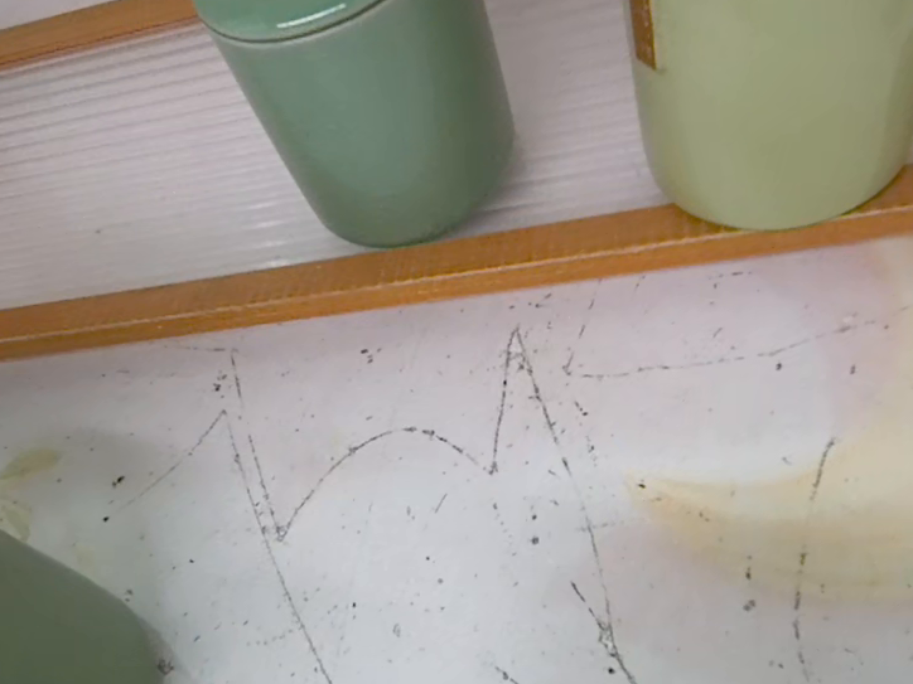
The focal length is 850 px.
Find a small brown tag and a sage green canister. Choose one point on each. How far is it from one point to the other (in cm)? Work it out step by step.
Small brown tag: at (642, 0), depth ≈ 20.9 cm
Sage green canister: at (339, 0), depth ≈ 21.9 cm
Difference across the image ≈ 7.6 cm
Depth difference = 21.9 - 20.9 = 1.0 cm
Total distance = √(difference across the image² + depth difference²) = √(7.6² + 1.0²) = 7.7 cm
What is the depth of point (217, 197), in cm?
34.5
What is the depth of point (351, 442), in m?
0.282
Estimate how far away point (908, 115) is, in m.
0.223
